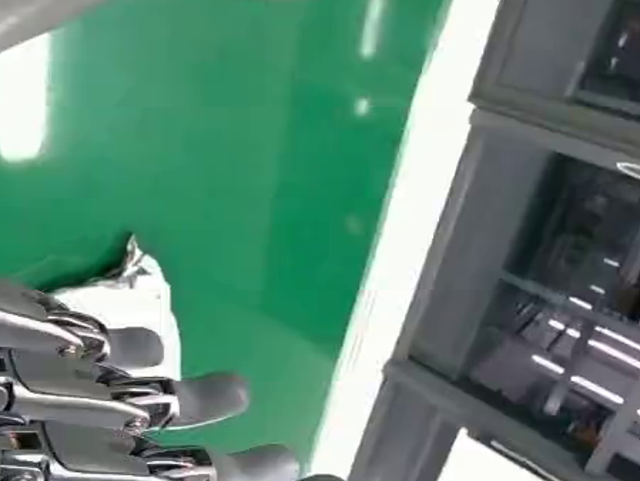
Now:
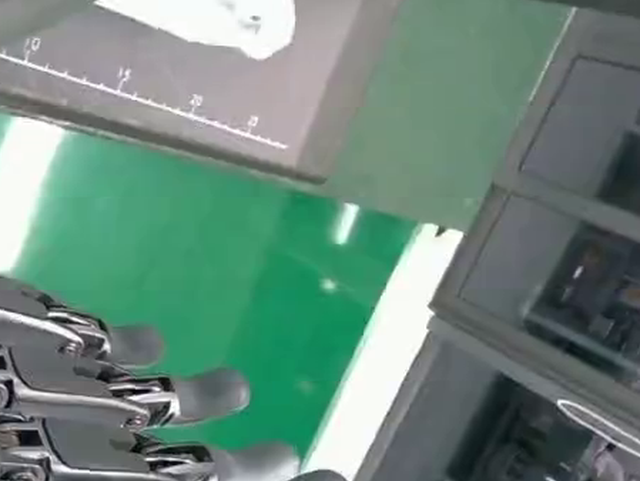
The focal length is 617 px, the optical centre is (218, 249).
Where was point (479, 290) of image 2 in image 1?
[519, 77]
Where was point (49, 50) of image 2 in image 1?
out of view
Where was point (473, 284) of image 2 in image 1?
[512, 72]
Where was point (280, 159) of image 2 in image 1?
out of view
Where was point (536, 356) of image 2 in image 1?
[587, 132]
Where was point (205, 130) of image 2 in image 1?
out of view
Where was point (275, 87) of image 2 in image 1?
out of view
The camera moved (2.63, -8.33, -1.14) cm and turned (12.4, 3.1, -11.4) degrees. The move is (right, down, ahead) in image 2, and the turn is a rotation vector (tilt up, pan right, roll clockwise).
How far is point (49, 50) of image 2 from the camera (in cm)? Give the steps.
Match in image 1: out of view, so can't triangulate
Estimated depth ≈ 26.8 cm
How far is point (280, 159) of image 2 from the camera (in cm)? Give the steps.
Match in image 1: out of view, so can't triangulate
Estimated depth ≈ 41.5 cm
